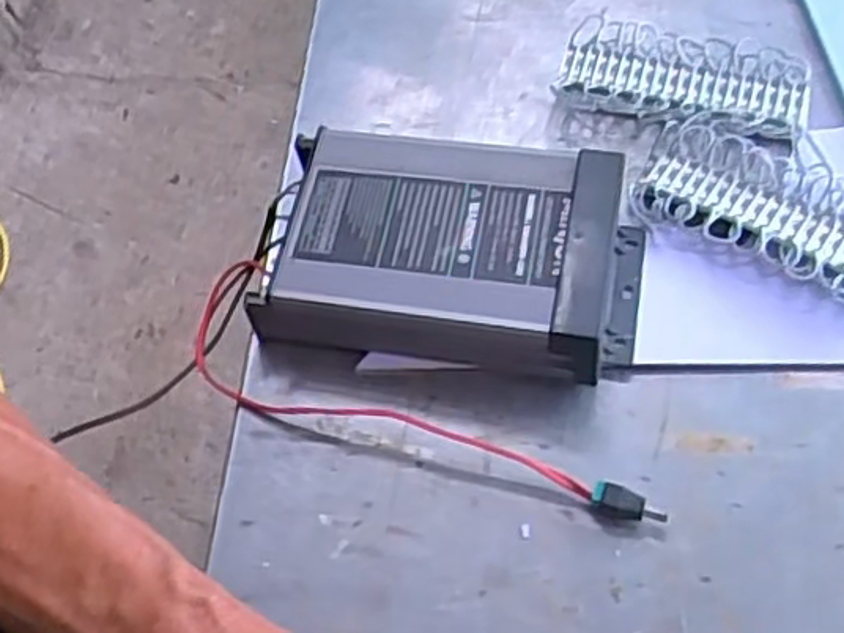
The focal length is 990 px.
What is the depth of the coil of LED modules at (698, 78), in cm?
58.0
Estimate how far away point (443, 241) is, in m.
0.48
